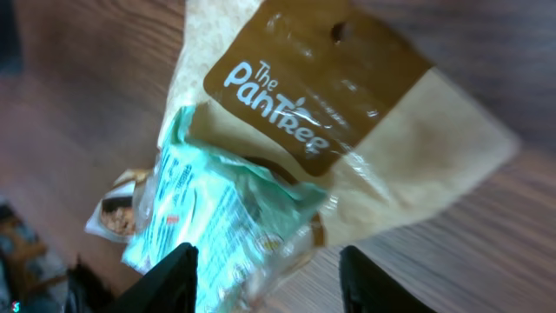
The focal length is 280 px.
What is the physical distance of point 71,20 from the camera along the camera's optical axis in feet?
0.765

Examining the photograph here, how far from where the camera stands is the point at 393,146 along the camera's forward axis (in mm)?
117

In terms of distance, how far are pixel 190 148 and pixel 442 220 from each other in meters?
0.115

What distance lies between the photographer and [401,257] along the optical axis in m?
0.140

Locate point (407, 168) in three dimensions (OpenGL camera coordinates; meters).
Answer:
(0.056, -0.005, -0.118)

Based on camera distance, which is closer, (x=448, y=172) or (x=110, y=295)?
(x=448, y=172)

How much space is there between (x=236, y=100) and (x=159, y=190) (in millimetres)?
56

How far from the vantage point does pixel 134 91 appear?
21.6cm

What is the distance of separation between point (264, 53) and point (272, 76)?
0.035 feet

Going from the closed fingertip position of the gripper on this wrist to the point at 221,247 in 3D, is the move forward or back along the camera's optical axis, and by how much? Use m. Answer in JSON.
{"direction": "forward", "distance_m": 0.028}

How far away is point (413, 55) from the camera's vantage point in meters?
0.110

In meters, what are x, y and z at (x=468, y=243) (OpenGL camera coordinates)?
(0.084, -0.039, -0.122)

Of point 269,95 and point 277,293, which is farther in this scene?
point 277,293

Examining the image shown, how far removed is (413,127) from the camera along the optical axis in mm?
115

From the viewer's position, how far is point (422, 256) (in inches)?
5.28

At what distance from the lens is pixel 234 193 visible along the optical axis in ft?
0.371

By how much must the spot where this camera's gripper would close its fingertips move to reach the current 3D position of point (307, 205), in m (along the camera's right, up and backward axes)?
(0.014, 0.014, -0.025)

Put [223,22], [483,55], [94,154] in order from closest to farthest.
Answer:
[483,55], [223,22], [94,154]

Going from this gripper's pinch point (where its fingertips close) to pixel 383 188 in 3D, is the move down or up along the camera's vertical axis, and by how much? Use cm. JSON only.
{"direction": "up", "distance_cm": 2.0}

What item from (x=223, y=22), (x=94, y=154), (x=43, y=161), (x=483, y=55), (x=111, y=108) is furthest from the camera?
(x=43, y=161)

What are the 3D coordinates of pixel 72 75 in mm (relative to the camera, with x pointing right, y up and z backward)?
(-188, 74, -259)

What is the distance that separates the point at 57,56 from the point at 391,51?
11.78 inches

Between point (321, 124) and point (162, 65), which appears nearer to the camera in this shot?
point (321, 124)

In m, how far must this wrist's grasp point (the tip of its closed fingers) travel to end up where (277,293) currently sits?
0.121

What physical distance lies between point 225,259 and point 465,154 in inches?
4.31

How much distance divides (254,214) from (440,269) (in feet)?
0.304

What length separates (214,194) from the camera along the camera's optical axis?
0.381 feet
